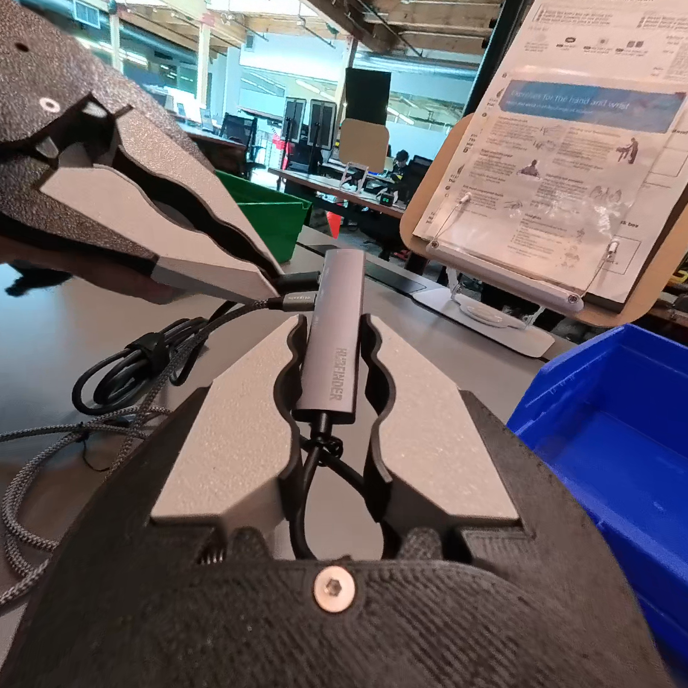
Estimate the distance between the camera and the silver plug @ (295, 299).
Looks like 16.2 centimeters.
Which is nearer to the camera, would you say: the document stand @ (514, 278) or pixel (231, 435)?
Pixel (231, 435) is closer.
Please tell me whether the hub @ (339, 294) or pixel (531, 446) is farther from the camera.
Pixel (531, 446) is farther.
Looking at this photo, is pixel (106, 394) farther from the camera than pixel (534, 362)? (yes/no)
No
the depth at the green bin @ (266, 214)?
It's roughly 47.0 centimeters from the lens.
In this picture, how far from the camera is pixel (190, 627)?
4.4 centimeters or so.
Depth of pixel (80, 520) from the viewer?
Depth: 6.0 centimeters.
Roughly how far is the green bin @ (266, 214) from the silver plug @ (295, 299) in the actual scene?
Somewhere around 35.6 centimeters.
